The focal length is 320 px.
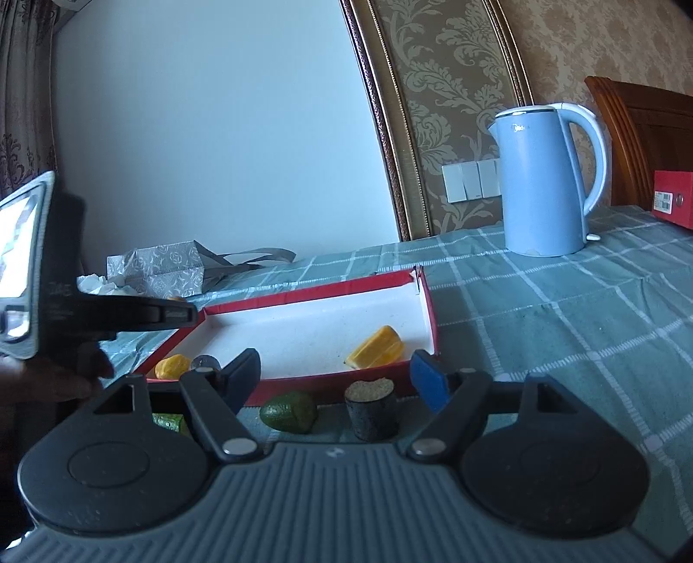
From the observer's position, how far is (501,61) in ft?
1.925

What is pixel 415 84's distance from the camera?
64.7 centimetres

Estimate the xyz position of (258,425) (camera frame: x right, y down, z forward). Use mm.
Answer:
(-62, 125, 243)

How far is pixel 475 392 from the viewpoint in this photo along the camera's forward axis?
7.7 cm

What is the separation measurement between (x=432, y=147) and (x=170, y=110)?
0.787 meters

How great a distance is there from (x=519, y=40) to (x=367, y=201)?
25.47 inches

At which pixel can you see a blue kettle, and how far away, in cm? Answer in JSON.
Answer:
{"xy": [541, 182], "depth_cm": 39.9}

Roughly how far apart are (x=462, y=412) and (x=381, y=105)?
73.8 cm

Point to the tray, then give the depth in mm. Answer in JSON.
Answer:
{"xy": [303, 297], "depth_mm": 429}

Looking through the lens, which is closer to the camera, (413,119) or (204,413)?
(204,413)

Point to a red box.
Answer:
(673, 197)

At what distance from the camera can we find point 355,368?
0.886 feet

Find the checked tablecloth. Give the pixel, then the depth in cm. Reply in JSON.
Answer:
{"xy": [562, 325], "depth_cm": 25.2}

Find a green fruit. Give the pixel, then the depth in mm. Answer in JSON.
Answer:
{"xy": [288, 412], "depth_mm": 217}

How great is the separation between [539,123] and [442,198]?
360 millimetres

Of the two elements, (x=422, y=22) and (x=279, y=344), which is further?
(x=422, y=22)

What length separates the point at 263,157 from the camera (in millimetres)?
828

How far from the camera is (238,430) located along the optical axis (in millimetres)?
62

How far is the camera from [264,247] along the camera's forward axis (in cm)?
90.9

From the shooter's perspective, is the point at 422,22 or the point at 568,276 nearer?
the point at 568,276

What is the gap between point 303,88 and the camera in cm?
74.4

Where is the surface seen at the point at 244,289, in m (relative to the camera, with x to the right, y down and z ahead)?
(-0.173, 0.028, 0.608)
